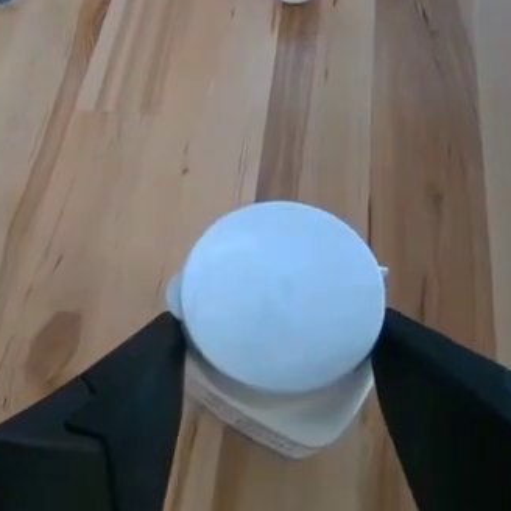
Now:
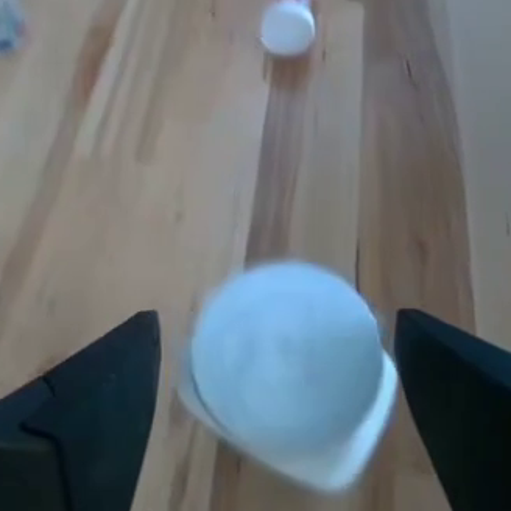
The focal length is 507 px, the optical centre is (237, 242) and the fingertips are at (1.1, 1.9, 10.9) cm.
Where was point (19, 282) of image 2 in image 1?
[24, 244]
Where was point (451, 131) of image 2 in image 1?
[468, 79]
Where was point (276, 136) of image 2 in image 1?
[284, 86]
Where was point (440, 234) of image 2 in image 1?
[455, 184]
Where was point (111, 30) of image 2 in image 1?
out of view
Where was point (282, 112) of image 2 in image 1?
[291, 61]
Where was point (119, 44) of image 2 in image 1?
out of view
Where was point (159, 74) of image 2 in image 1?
[164, 23]
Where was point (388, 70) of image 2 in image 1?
[402, 14]
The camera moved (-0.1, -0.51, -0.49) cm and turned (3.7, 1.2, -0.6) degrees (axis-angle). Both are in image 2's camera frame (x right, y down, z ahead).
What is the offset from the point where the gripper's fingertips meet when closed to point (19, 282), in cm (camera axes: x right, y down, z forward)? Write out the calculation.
Same point in image 1: (24, 244)
Lens distortion: small, but the point shifts too little to triangulate reliably
Depth by eye ≈ 20.2 cm
Right of the camera = (x − centre x) × depth ÷ focal length = (19 − 237) × 20.2 ÷ 507 = -8.7 cm
Down from the camera = (y − centre y) × depth ÷ focal length = (282 − 242) × 20.2 ÷ 507 = 1.6 cm
Offset = (right, down, depth) − fingertips = (-8.7, 1.6, 20.2) − (1.1, 1.9, 10.9) = (-9.8, -0.3, 9.3) cm
Would closing now pinch that exact spot? no
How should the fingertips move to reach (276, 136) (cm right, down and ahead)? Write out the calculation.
Same point in image 1: (284, 86)
Lens distortion: small
With the camera's turn undone = (284, 86) rotated by (-3.7, -1.2, 0.6) degrees = (274, 122)
Disparity in y = 122 − 136 = -14 px
Pixels from centre = 122 − 242 = -120 px
Depth = (focal length × move down − pixels from centre × move ahead) ÷ disparity = (507 × (-0.51) − (-120) × (-0.49)) ÷ (-14) = (-258.57 − 58.8) ÷ (-14) = -317.37 ÷ (-14) = 22.7 cm
Right of the camera = (x − centre x) × depth ÷ focal length = (276 − 237) × 22.7 ÷ 507 = 1.7 cm
Down from the camera = (y − centre y) × depth ÷ focal length = (136 − 242) × 22.7 ÷ 507 = -4.7 cm
Offset = (right, down, depth) − fingertips = (1.7, -4.7, 22.7) − (1.1, 1.9, 10.9) = (0.6, -6.6, 11.8) cm
Would closing now pinch that exact spot? no
